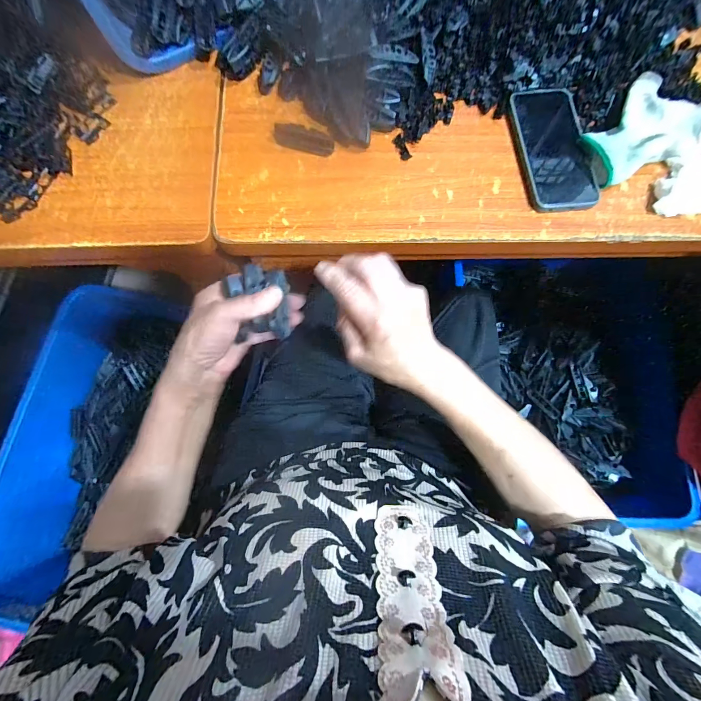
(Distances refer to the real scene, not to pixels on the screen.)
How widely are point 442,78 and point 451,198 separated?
17.3cm

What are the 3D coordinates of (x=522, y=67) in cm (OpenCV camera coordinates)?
(21.2, -34.8, 41.7)

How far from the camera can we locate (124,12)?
409mm

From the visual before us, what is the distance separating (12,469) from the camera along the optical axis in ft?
2.096

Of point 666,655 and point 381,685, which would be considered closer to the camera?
point 381,685

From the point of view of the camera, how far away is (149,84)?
442 millimetres

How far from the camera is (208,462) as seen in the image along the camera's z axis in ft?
1.349

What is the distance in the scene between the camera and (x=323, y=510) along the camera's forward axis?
0.795ft

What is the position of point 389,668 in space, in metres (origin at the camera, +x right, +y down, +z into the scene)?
(0.018, 0.151, 0.160)

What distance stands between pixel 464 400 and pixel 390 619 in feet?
0.625

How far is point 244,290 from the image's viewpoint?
0.346 m

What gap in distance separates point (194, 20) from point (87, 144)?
0.663 ft

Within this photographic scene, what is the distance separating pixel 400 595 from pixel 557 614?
9.2 cm

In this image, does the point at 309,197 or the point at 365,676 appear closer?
the point at 365,676

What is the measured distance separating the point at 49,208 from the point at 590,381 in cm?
96.9

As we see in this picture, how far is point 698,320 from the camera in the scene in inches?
23.93

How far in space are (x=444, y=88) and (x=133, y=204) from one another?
16.18 inches

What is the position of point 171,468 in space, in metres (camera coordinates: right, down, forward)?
(-0.172, 0.114, 0.325)

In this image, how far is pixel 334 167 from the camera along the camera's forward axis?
16.01 inches

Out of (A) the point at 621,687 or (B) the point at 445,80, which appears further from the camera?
(B) the point at 445,80

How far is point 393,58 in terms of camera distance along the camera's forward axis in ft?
1.323

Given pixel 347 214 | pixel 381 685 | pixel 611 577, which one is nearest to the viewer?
pixel 381 685

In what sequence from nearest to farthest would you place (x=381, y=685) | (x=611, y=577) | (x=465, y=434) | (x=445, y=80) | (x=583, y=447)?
(x=381, y=685) → (x=611, y=577) → (x=465, y=434) → (x=445, y=80) → (x=583, y=447)
